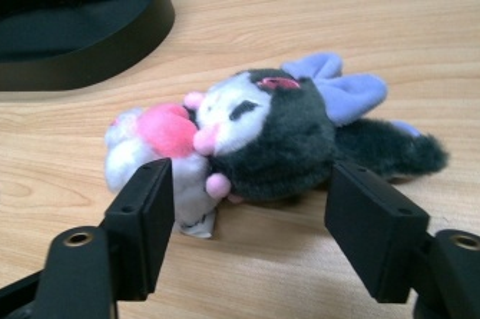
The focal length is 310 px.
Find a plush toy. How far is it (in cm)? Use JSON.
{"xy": [255, 138], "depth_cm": 11.8}
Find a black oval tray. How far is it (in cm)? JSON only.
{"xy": [5, 45], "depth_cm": 33.4}
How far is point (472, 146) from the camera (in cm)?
14.4
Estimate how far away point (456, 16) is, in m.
0.198
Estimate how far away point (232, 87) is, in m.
0.133
